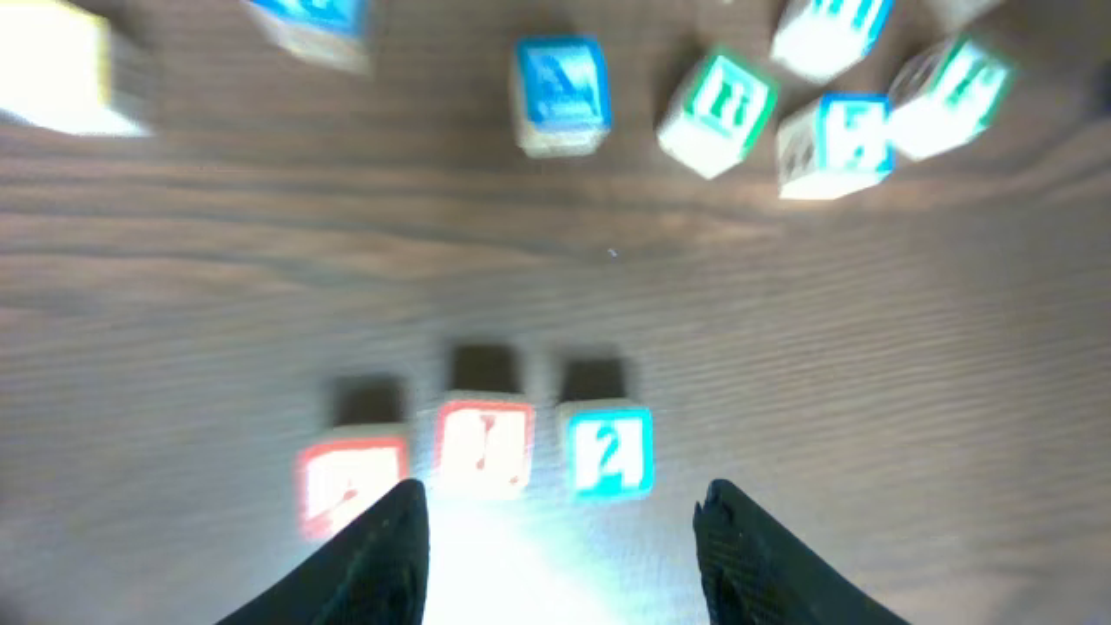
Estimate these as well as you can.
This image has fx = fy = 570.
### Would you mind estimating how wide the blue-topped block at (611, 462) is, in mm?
30

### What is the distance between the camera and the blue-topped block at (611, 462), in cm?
20.0

